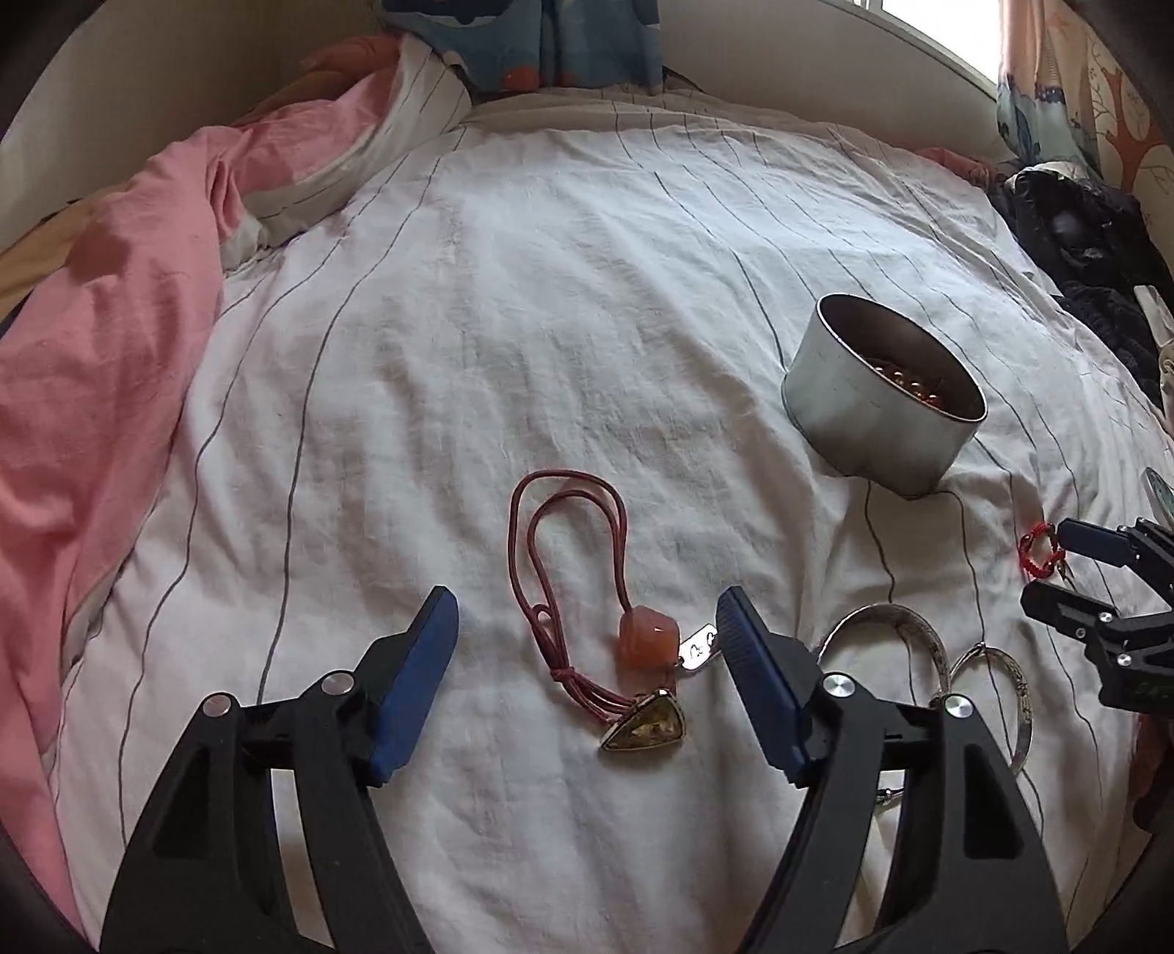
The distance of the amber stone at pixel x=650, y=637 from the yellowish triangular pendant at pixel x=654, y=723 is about 0.023 m.
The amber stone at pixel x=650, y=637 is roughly 0.016 m across.
